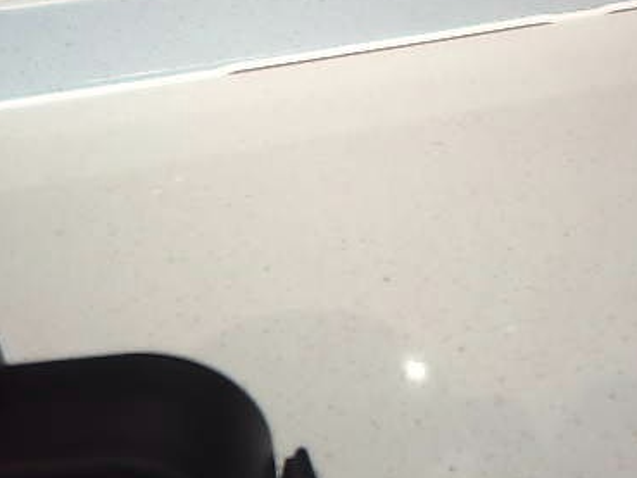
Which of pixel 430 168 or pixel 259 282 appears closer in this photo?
pixel 259 282

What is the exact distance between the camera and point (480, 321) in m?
0.27

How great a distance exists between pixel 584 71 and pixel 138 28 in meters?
0.24

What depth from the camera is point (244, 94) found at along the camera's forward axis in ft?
1.35

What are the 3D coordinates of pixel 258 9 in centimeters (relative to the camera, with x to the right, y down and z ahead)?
(-3.3, -12.3, 41.4)

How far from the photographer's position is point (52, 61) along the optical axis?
1.342ft

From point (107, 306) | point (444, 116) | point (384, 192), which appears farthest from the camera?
point (444, 116)

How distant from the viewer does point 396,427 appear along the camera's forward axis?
236 millimetres

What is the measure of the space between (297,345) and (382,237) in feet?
0.21

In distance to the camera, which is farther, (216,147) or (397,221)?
(216,147)

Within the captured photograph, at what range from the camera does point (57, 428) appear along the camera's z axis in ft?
0.26

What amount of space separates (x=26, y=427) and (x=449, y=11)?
40.0 centimetres

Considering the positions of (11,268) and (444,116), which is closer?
(11,268)

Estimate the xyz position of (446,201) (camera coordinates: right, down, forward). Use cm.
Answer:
(5.3, -1.6, 32.4)

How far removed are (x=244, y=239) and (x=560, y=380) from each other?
0.431 ft

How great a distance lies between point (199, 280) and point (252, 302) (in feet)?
0.08

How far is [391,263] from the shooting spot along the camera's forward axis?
0.968 ft

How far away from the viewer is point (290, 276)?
292 millimetres

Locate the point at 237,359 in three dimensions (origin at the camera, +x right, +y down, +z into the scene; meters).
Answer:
(-0.026, 0.039, 0.262)

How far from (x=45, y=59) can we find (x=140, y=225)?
14.0 centimetres

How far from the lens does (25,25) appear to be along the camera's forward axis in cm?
39.7

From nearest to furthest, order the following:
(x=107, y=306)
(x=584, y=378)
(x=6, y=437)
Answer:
(x=6, y=437), (x=584, y=378), (x=107, y=306)

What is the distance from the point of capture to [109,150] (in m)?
0.37
